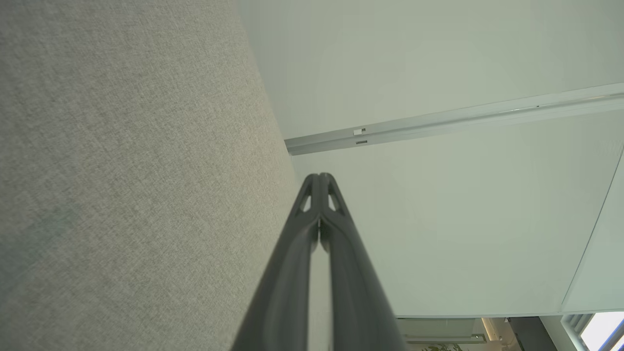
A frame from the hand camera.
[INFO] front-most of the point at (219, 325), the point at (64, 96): the point at (64, 96)
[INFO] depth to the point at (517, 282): 894 millimetres
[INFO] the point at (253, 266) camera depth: 264 millimetres
